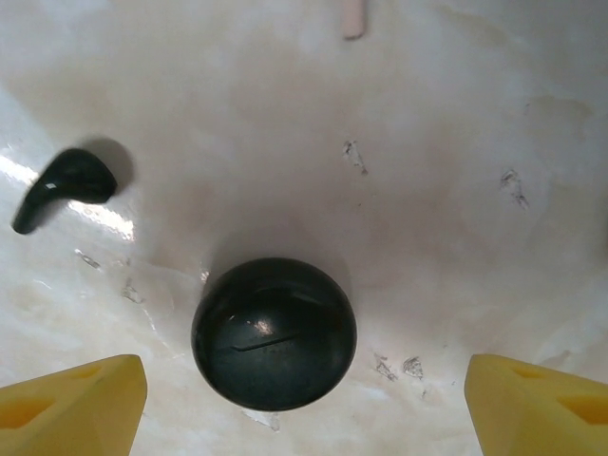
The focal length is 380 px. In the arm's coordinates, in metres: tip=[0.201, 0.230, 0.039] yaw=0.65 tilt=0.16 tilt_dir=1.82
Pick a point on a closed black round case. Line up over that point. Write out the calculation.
Closed black round case: at (274, 332)
Going straight down, the gripper lands at: (302, 337)
Error right in the picture ≈ -0.008 m
Error up in the picture ≈ 0.002 m
Picture right, in the arm's axes = (cos(yaw), sin(yaw)) = (cos(0.65), sin(0.65)) = (0.796, 0.605)
Picture up, in the arm's axes = (-sin(yaw), cos(yaw)) = (-0.605, 0.796)
Move = error right × picture right + error up × picture up = -0.008 × (0.796, 0.605) + 0.002 × (-0.605, 0.796) = (-0.008, -0.003) m
New position = tip + move = (0.201, 0.230) + (-0.008, -0.003) = (0.193, 0.227) m
Distance to move = √((-0.008)² + (-0.003)²) = 0.009 m
Lined up before the move (within 0.02 m)? 0.009 < 0.02, so yes
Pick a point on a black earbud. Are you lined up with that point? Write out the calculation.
Black earbud: at (62, 185)
Going straight down, the gripper lands at: (302, 337)
Error right in the picture ≈ -0.061 m
Error up in the picture ≈ 0.046 m
Picture right, in the arm's axes = (cos(yaw), sin(yaw)) = (cos(0.65), sin(0.65)) = (0.796, 0.605)
Picture up, in the arm's axes = (-sin(yaw), cos(yaw)) = (-0.605, 0.796)
Move = error right × picture right + error up × picture up = -0.061 × (0.796, 0.605) + 0.046 × (-0.605, 0.796) = (-0.076, 0.000) m
New position = tip + move = (0.201, 0.230) + (-0.076, 0.000) = (0.125, 0.230) m
Distance to move = √((-0.076)² + 0.000²) = 0.076 m
Lined up (within 0.02 m)? 0.076 ≥ 0.02, so no
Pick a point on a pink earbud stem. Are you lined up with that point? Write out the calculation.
Pink earbud stem: at (353, 17)
Going straight down, the gripper lands at: (302, 337)
Error right in the picture ≈ 0.015 m
Error up in the picture ≈ 0.086 m
Picture right, in the arm's axes = (cos(yaw), sin(yaw)) = (cos(0.65), sin(0.65)) = (0.796, 0.605)
Picture up, in the arm's axes = (-sin(yaw), cos(yaw)) = (-0.605, 0.796)
Move = error right × picture right + error up × picture up = 0.015 × (0.796, 0.605) + 0.086 × (-0.605, 0.796) = (-0.040, 0.078) m
New position = tip + move = (0.201, 0.230) + (-0.040, 0.078) = (0.161, 0.308) m
Distance to move = √((-0.040)² + 0.078²) = 0.088 m
Lined up (within 0.02 m)? 0.088 ≥ 0.02, so no
